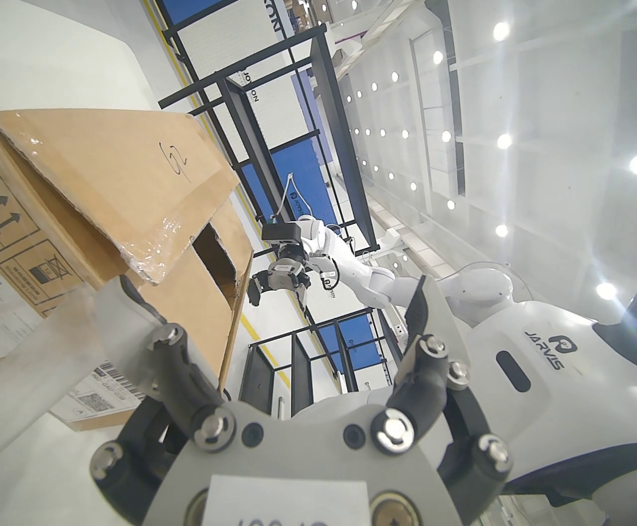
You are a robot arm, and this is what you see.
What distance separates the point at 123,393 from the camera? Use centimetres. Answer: Approx. 19.2 centimetres.
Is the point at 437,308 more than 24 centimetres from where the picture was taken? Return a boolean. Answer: False
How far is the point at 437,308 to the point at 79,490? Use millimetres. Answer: Approx. 345 millimetres.
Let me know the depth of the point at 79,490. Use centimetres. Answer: Approx. 19.4 centimetres.
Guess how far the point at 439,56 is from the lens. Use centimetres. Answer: Approx. 376.7 centimetres.
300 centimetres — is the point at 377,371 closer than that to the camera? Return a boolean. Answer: False
